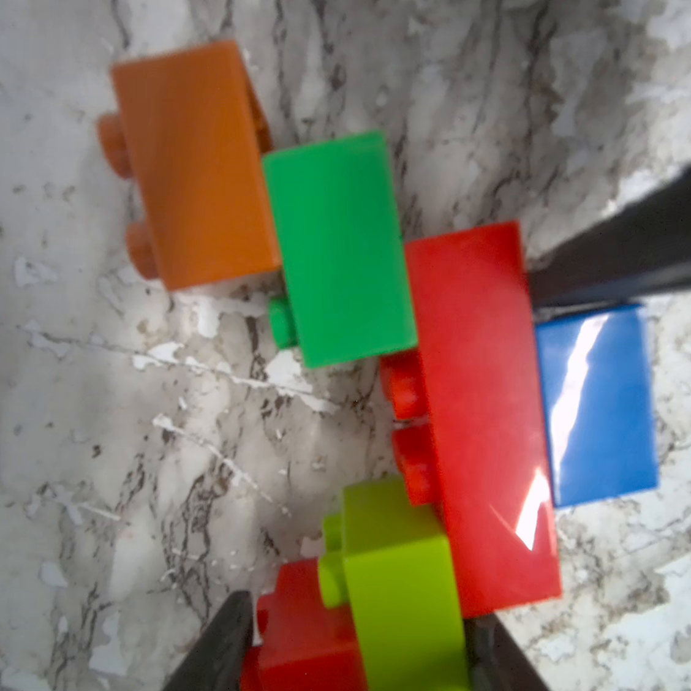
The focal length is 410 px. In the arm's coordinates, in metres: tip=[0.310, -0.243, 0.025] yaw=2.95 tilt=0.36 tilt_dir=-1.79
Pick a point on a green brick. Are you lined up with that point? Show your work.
Green brick: pixel (386, 565)
Spot straight below the gripper: (348, 608)
Offset right in the image ≈ 0.007 m
Offset up in the image ≈ 0.023 m
Image right, in the arm's axes = (cos(yaw), sin(yaw)) = (cos(2.95), sin(2.95)) = (-0.982, 0.190)
Image up, in the arm's axes = (-sin(yaw), cos(yaw)) = (-0.190, -0.982)
Move = offset right × image right + offset up × image up = 0.007 × (-0.982, 0.190) + 0.023 × (-0.190, -0.982) = (-0.011, -0.021) m
New position = tip + move = (0.310, -0.243) + (-0.011, -0.021) = (0.299, -0.264) m
Length of the move = √((-0.011)² + (-0.021)²) = 0.024 m
Lined up (within 0.02 m)? 0.024 ≥ 0.02, so no
